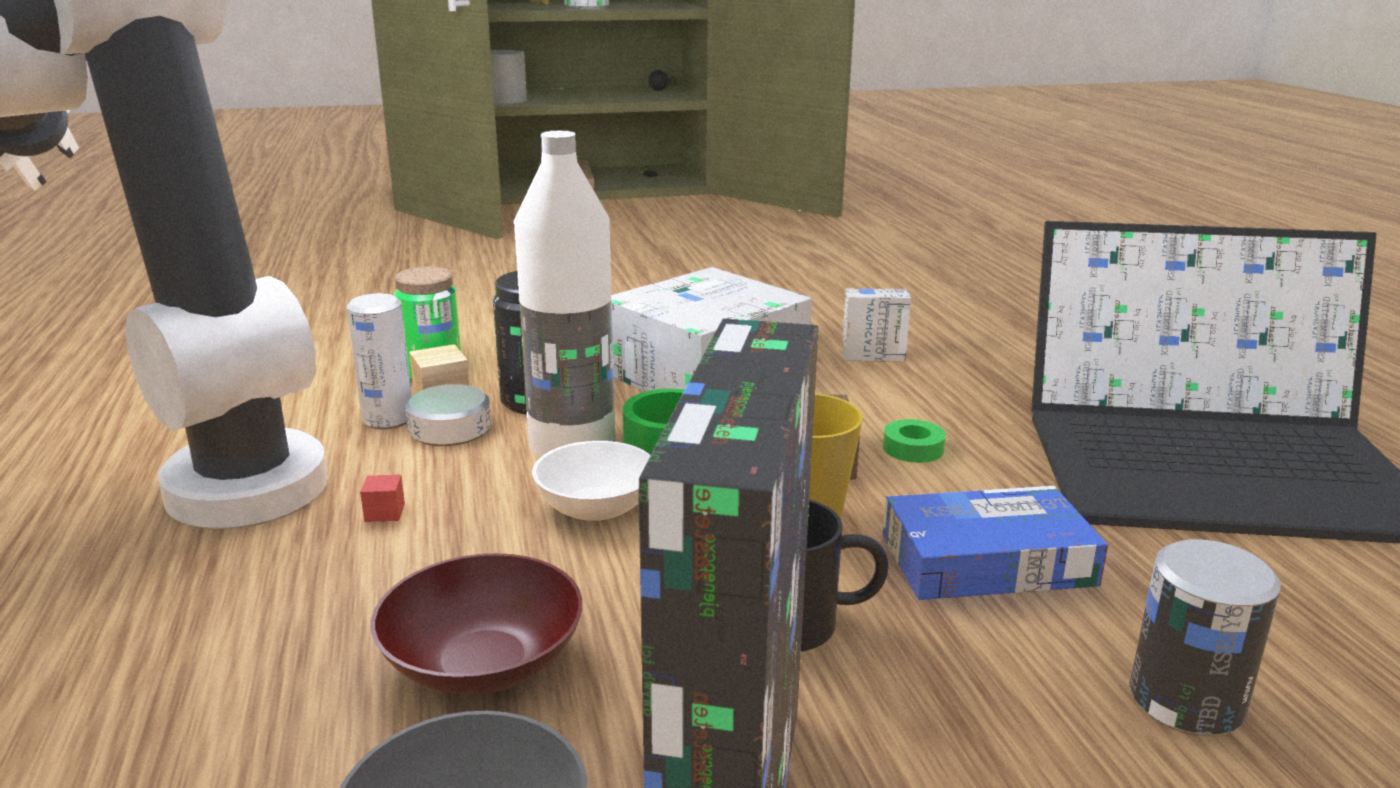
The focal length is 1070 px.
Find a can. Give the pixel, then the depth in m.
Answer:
(1203, 636), 0.673 m

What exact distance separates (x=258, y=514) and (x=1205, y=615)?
750 millimetres

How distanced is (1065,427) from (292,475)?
75.7 centimetres

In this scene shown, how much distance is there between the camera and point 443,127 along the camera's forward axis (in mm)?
1781

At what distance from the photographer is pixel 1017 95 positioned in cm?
332.1

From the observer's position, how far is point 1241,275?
1.110 m

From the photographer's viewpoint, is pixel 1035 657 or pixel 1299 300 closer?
pixel 1035 657

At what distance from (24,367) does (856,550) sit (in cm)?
101.1

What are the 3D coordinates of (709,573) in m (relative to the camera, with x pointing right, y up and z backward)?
(0.004, -0.076, -0.451)

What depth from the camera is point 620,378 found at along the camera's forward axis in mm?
1238

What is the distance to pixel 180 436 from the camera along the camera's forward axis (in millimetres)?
1100

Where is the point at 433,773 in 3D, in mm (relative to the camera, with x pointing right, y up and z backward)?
(-161, -229, -645)

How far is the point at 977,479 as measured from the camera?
1.027 m

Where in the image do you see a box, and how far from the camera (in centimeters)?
(992, 542), 84.7 centimeters

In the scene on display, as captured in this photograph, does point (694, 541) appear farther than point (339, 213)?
No

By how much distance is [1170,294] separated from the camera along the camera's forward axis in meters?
1.119

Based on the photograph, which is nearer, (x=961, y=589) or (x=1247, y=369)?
(x=961, y=589)

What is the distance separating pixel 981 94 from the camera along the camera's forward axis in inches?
131.29

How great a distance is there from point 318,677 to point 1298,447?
93.1 centimetres
